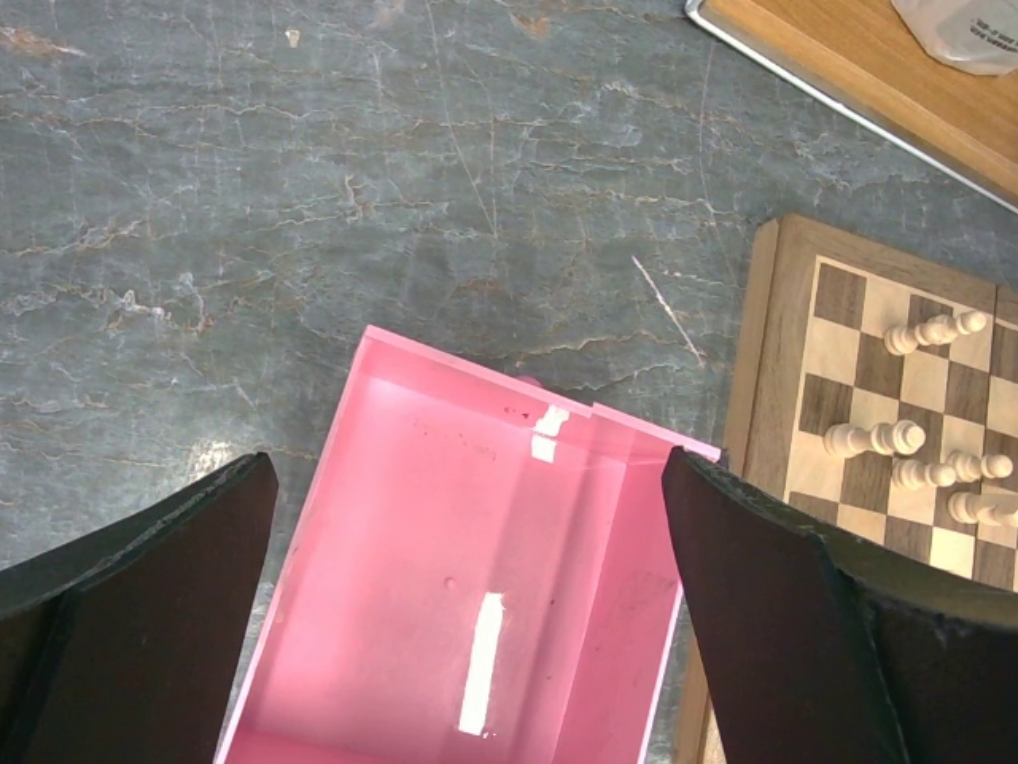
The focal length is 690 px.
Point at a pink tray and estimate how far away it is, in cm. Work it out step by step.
Pixel: (468, 632)
Edge pixels: (293, 542), (663, 668)
Size in the image = √((663 − 293)² + (668 − 542)²) = 391 px
Real size ≈ 16.1 cm
Distance from the camera = focal length × real size / size in the image = 690 × 16.1 / 391 = 28.4 cm
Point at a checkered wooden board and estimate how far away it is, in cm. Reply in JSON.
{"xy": [955, 389], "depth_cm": 37.4}
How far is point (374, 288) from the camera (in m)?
0.325
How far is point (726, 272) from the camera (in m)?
0.376
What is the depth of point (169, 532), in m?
0.098
